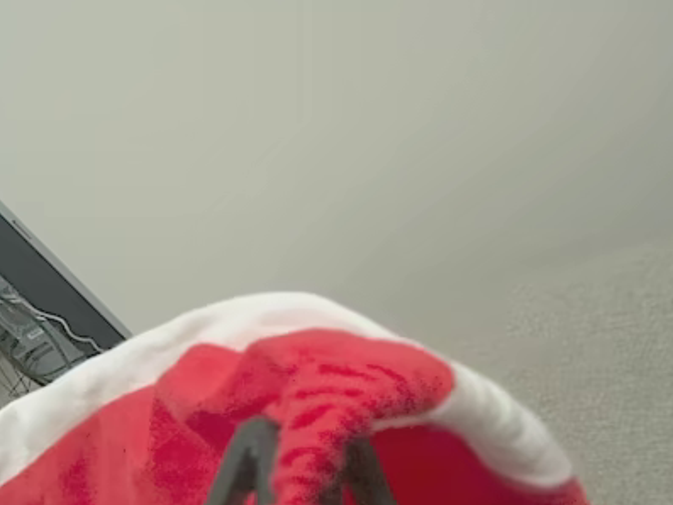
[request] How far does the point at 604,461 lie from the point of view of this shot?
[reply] 0.330 m
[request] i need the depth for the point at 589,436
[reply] 0.346 m
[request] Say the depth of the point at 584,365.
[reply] 0.391 m
